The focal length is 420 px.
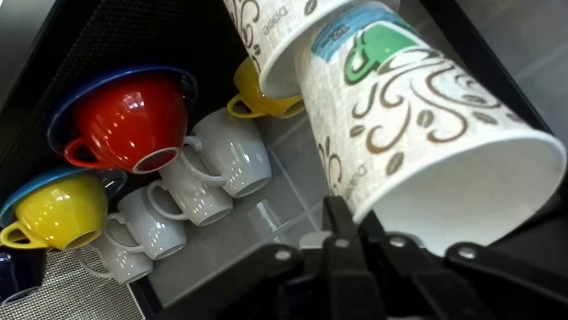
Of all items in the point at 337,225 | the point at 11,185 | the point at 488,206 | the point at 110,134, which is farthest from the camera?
the point at 11,185

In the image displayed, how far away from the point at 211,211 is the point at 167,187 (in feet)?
0.242

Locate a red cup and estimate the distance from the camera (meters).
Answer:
[131, 117], 0.334 meters

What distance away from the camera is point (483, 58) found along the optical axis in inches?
17.05

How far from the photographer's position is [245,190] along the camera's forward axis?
550mm

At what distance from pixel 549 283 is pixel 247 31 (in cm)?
17.5

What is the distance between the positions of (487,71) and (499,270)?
0.373 m

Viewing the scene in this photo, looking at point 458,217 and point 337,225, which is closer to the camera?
point 337,225

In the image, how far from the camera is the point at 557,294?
102mm

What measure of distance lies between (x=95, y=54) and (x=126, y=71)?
0.080 feet

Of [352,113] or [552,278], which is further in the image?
[352,113]

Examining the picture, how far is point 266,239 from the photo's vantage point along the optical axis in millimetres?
627

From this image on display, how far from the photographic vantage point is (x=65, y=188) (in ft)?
1.386

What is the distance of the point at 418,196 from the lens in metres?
0.195

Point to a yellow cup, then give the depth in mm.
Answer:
(62, 209), 426 mm

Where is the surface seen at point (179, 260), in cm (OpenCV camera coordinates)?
(-18.3, 17.5, 72.6)

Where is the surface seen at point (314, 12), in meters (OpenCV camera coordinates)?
(0.014, -0.067, 0.196)

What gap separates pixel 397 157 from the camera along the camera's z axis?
0.469ft

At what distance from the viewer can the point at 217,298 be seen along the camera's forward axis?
0.099 m
